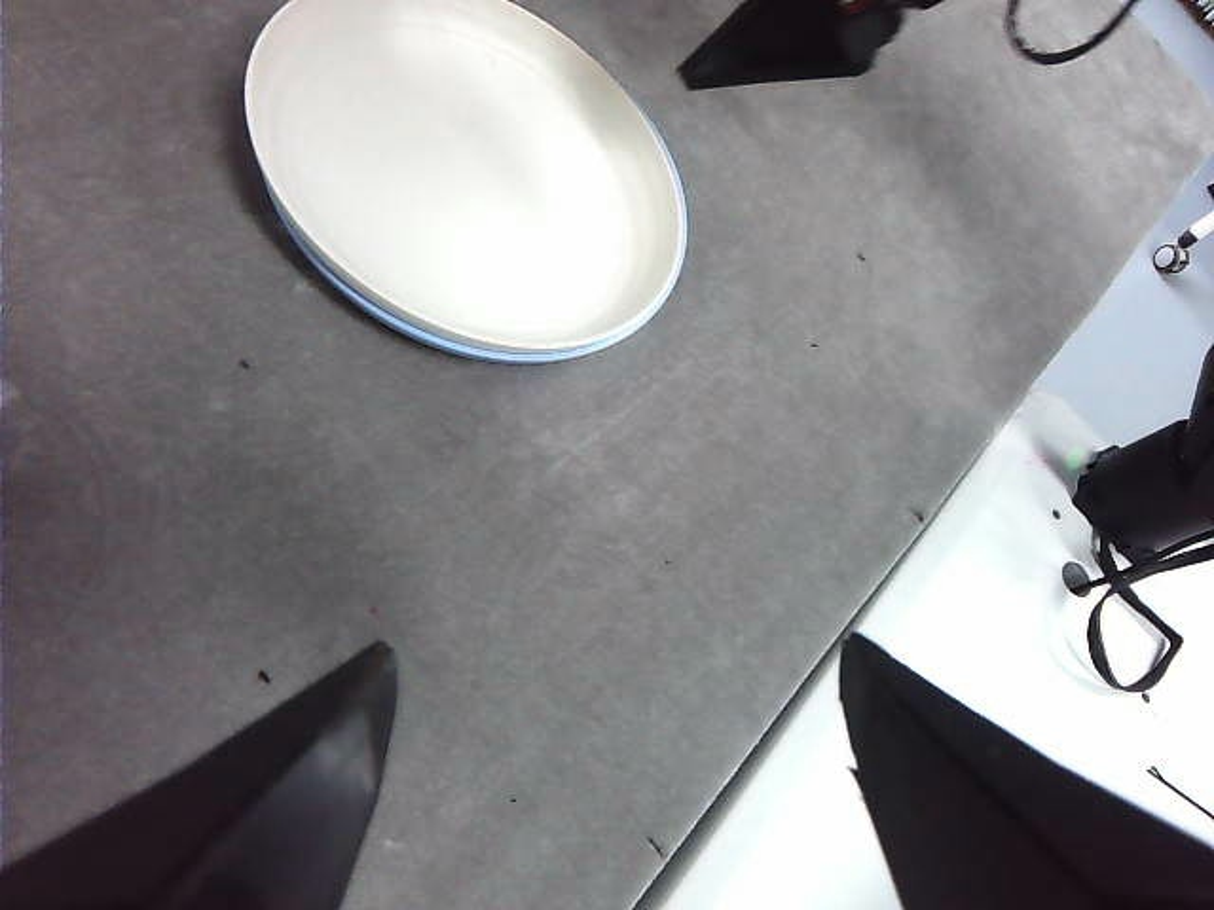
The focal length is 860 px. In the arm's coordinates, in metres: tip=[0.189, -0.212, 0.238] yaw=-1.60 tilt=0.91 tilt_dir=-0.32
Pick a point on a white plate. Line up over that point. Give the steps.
White plate: pixel (448, 150)
Spot straight below the gripper: (412, 822)
Offset right in the picture ~ -0.020 m (as if seen from straight overhead; perspective puts the point's pixel right of the landing spot)
Offset up in the picture ~ 0.299 m
Picture right, in the arm's axes = (cos(yaw), sin(yaw)) = (cos(-1.60), sin(-1.60)) = (-0.029, -1.000)
Picture up, in the arm's axes = (-sin(yaw), cos(yaw)) = (1.000, -0.029)
Move = offset right * picture right + offset up * picture up = -0.020 * (-0.029, -1.000) + 0.299 * (1.000, -0.029) = (0.300, 0.011) m
Goal = tip + move = (0.189, -0.212) + (0.300, 0.011) = (0.489, -0.201) m
Length of the move = sqrt(0.300**2 + 0.011**2) = 0.300 m
Lined up before moving (within 0.02 m)? 0.300 >= 0.02, so no
